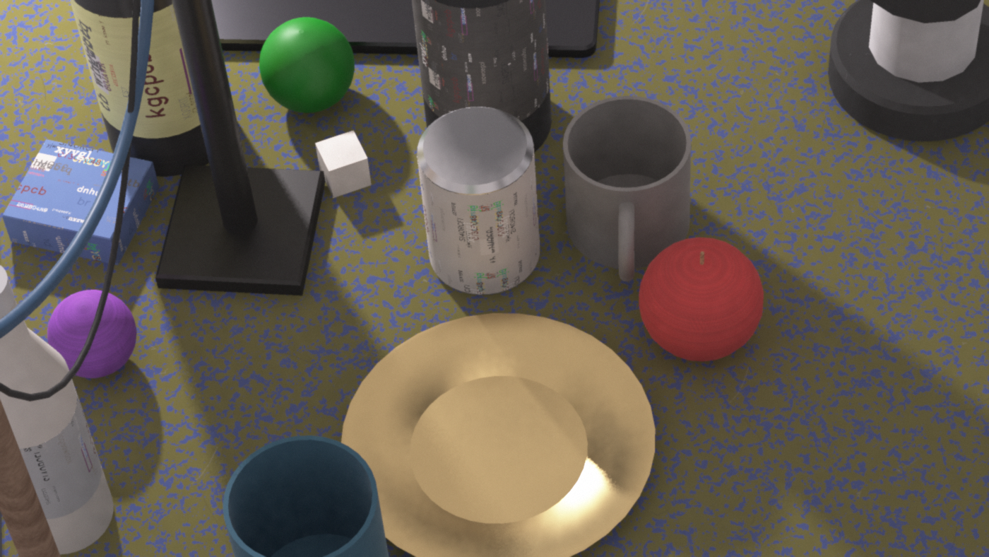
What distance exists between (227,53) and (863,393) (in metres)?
0.534

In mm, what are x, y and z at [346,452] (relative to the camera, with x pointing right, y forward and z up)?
(-85, 1314, -100)

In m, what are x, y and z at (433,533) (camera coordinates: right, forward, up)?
(-0.037, 1.386, -0.154)

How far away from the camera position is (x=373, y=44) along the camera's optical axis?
1.646m

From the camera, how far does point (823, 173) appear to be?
1562 millimetres

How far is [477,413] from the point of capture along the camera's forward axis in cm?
144.8

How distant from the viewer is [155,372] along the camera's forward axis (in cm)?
148.7

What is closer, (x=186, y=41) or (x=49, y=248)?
(x=186, y=41)

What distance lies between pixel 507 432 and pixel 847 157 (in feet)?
1.059

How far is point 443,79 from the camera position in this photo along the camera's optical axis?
1523 millimetres

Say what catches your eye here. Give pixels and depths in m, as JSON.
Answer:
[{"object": "box", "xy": [70, 197], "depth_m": 1.547}, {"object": "cube", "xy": [343, 164], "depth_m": 1.553}]

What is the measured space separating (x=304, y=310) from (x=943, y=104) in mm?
452

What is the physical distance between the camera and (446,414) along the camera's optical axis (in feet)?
4.753

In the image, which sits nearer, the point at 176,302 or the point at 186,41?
the point at 186,41

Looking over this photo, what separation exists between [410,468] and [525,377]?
0.324 ft

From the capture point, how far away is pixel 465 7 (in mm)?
1459

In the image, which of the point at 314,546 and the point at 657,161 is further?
the point at 657,161

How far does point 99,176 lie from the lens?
1558 millimetres
